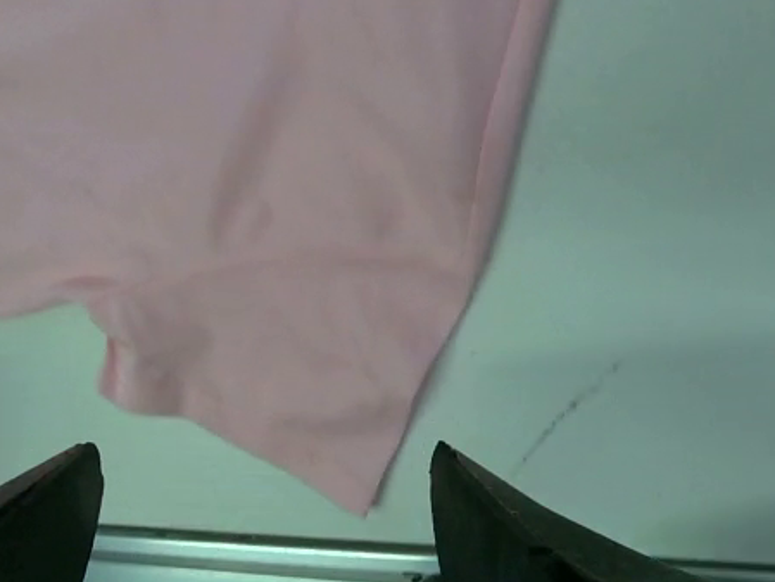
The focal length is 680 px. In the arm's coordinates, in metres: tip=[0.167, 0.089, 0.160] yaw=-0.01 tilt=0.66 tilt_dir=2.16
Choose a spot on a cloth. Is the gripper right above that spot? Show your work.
Cloth: at (244, 161)
Where the gripper would land: (424, 307)
Offset right in the image ≈ -0.081 m
Offset up in the image ≈ 0.056 m
Image right, in the arm's axes = (cos(yaw), sin(yaw)) = (cos(-0.01), sin(-0.01)) = (1.000, -0.010)
Image up, in the arm's axes = (-sin(yaw), cos(yaw)) = (0.010, 1.000)
Move = offset right × image right + offset up × image up = -0.081 × (1.000, -0.010) + 0.056 × (0.010, 1.000) = (-0.080, 0.057) m
Goal = tip + move = (0.167, 0.089) + (-0.080, 0.057) = (0.087, 0.146) m
Distance to move = √((-0.080)² + 0.057²) = 0.098 m
Lined up (within 0.02 m)? 0.098 ≥ 0.02, so no
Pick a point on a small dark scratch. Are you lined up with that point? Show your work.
Small dark scratch: at (592, 389)
Where the gripper would land: (424, 307)
Offset right in the image ≈ 0.068 m
Offset up in the image ≈ -0.027 m
Image right, in the arm's axes = (cos(yaw), sin(yaw)) = (cos(-0.01), sin(-0.01)) = (1.000, -0.010)
Image up, in the arm's axes = (-sin(yaw), cos(yaw)) = (0.010, 1.000)
Move = offset right × image right + offset up × image up = 0.068 × (1.000, -0.010) + (-0.027) × (0.010, 1.000) = (0.068, -0.028) m
Goal = tip + move = (0.167, 0.089) + (0.068, -0.028) = (0.235, 0.061) m
Distance to move = √(0.068² + (-0.028)²) = 0.074 m
Lined up (within 0.02 m)? 0.074 ≥ 0.02, so no
